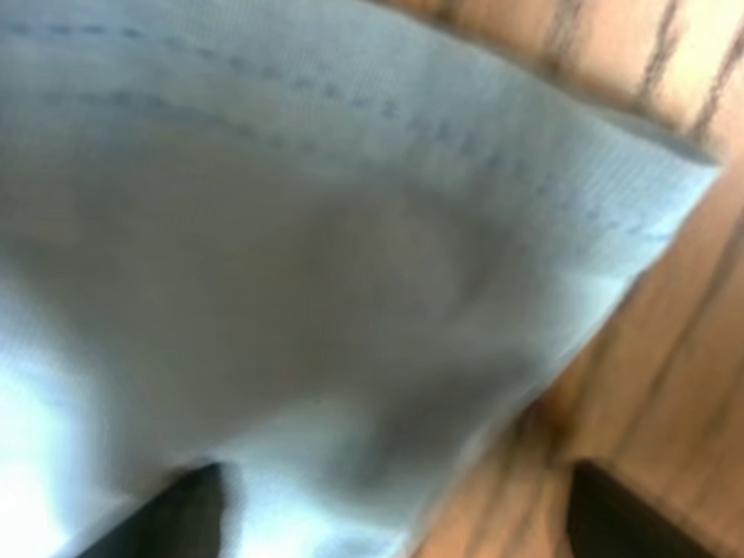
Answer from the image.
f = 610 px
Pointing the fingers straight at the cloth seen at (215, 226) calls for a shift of 2.2 centimeters to the left and 4.4 centimeters up.
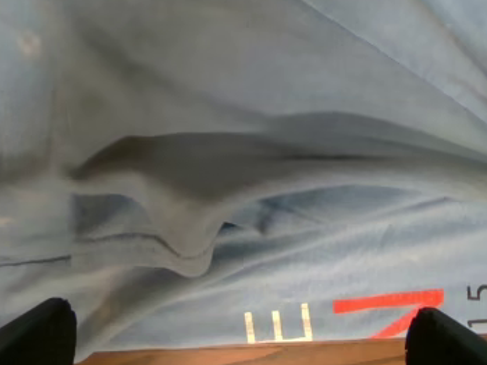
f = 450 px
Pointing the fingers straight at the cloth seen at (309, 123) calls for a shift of 2.6 centimeters to the right and 0.8 centimeters up.
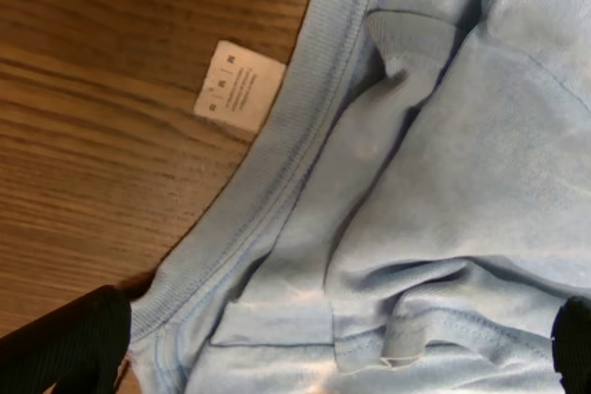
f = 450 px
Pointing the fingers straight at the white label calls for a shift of 3.2 centimeters to the left and 2.9 centimeters up.
